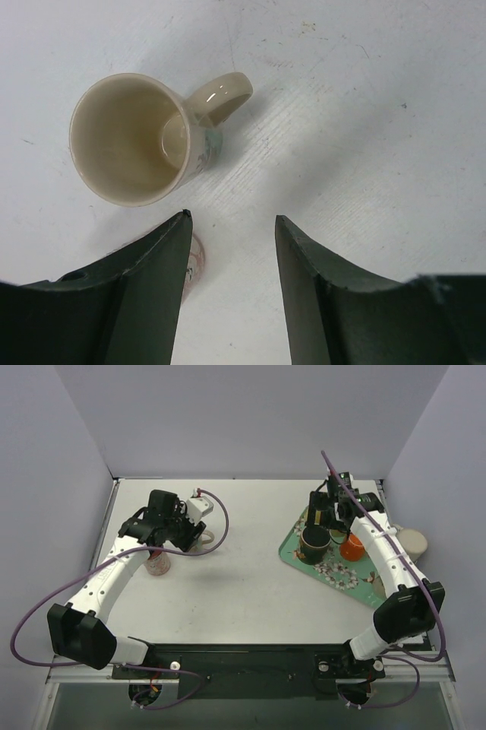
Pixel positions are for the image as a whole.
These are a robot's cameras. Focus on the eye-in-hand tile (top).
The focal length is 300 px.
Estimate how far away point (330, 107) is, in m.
0.31
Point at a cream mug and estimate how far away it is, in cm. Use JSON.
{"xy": [133, 141], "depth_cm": 28.0}
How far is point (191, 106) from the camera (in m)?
0.21
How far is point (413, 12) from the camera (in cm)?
28.8
